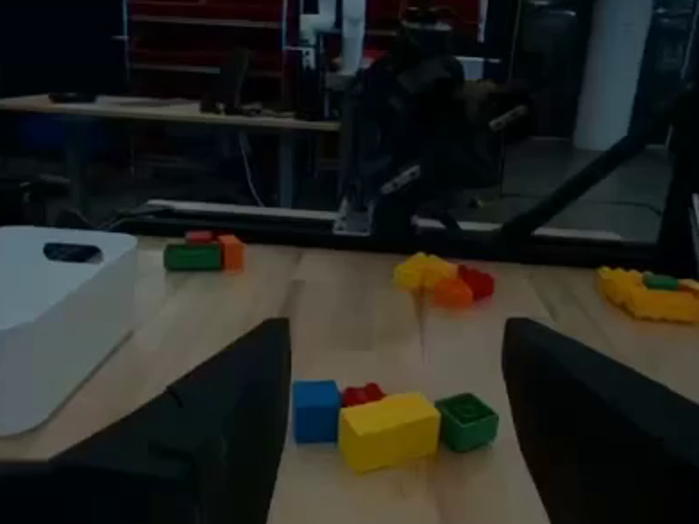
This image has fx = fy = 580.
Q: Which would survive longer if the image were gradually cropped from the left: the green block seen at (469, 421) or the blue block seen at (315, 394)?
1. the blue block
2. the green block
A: 2
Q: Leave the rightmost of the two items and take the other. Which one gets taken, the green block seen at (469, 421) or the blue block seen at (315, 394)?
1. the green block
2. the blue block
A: 2
